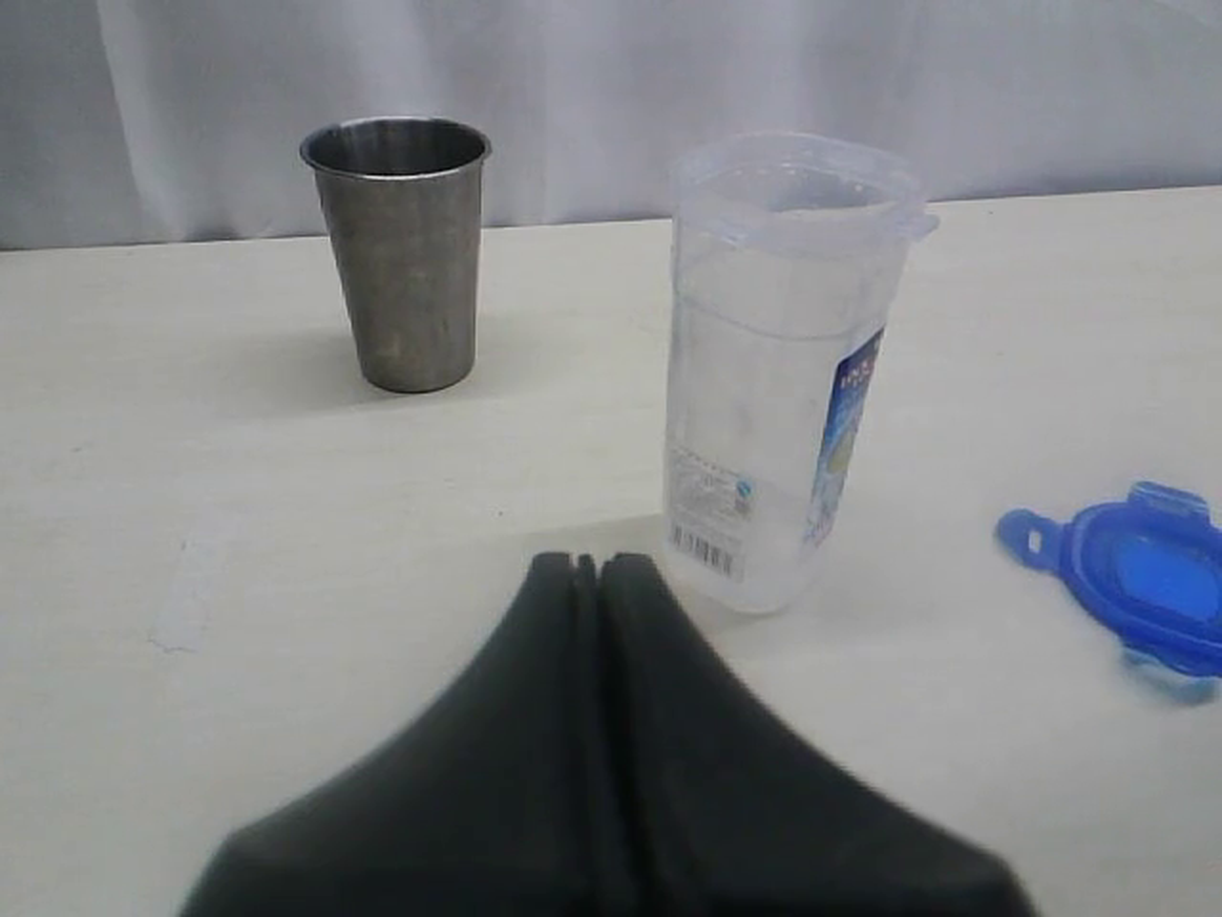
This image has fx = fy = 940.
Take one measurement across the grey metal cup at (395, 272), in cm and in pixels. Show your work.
Real size ≈ 14.1 cm
Opposite edges: (395, 119), (395, 390)
Size in the image = 390 - 119 = 271 px
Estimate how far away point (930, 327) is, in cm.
58.8
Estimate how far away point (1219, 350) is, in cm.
57.3
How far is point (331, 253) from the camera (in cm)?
65.0
